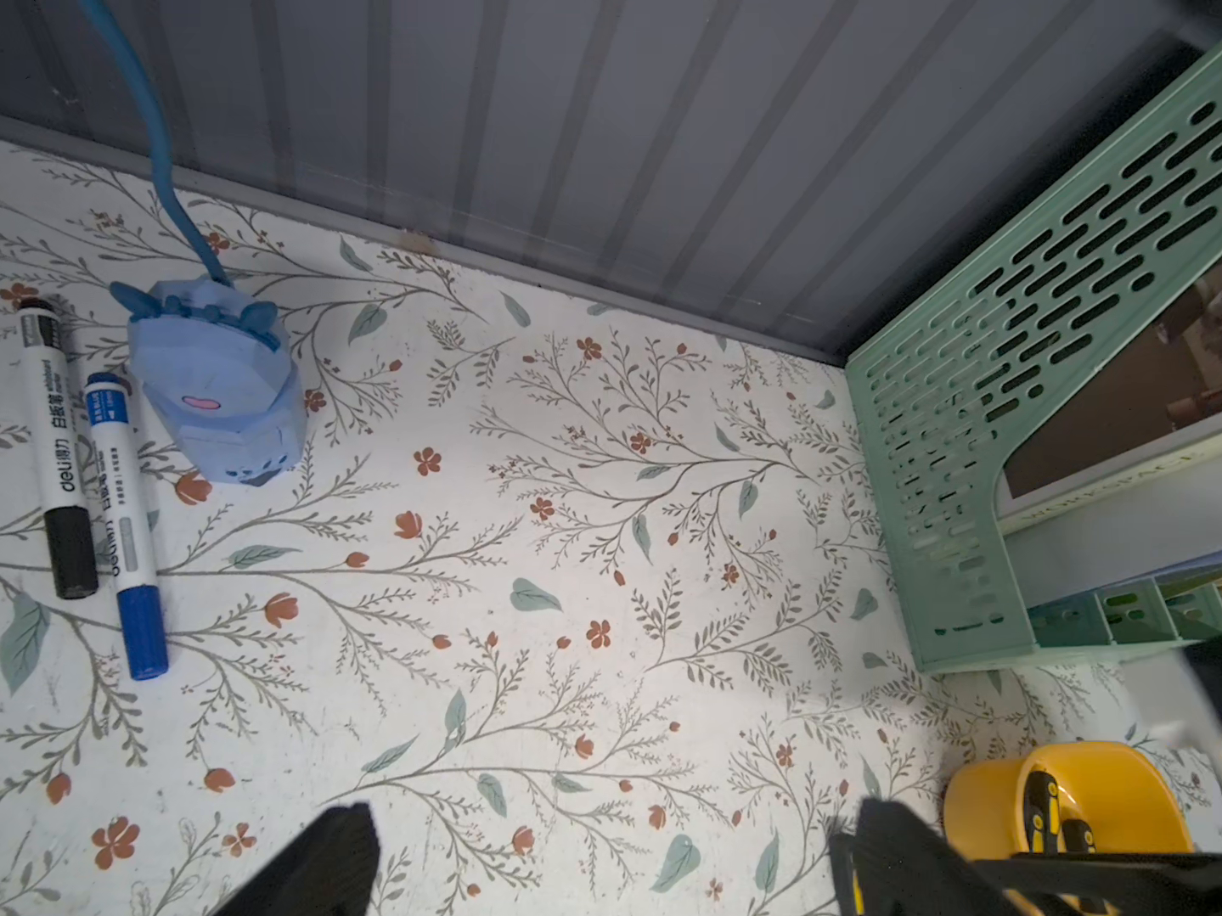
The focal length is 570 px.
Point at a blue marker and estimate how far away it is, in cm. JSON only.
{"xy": [107, 390], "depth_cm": 27.4}
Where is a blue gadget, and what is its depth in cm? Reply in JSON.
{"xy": [208, 358], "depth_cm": 22.4}
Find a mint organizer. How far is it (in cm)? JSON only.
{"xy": [978, 362], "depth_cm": 39.2}
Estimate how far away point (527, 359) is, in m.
0.387
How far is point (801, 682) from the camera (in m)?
0.381
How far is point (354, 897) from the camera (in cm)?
9.0
